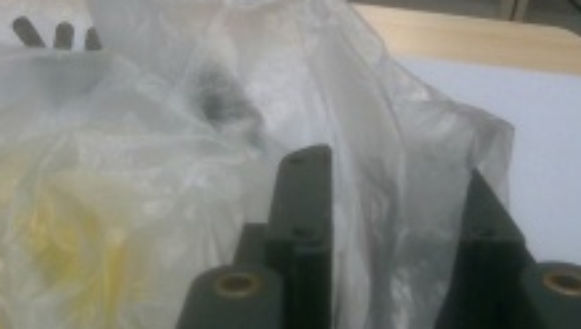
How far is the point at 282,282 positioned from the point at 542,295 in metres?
0.032

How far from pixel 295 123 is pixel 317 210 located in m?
0.073

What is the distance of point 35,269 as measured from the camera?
0.598 feet

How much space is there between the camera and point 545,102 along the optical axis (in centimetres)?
35.0

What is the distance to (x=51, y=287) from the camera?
0.591ft

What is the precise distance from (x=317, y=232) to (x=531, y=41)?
40.9 cm

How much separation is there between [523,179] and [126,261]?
216 millimetres

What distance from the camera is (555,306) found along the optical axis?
65 mm

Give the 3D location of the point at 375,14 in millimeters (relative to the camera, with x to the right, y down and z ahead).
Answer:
(69, -121, 462)

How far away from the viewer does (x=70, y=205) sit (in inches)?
7.24

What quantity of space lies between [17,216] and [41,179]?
14mm

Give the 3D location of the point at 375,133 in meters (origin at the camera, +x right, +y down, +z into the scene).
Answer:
(0.018, -0.006, 0.121)

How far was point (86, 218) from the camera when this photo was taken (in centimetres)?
18.2

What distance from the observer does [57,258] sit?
182 mm

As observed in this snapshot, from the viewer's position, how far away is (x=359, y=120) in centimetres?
13.1

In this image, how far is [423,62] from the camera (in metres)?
0.381

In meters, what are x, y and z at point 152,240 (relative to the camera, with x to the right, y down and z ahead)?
(-0.041, 0.023, 0.175)
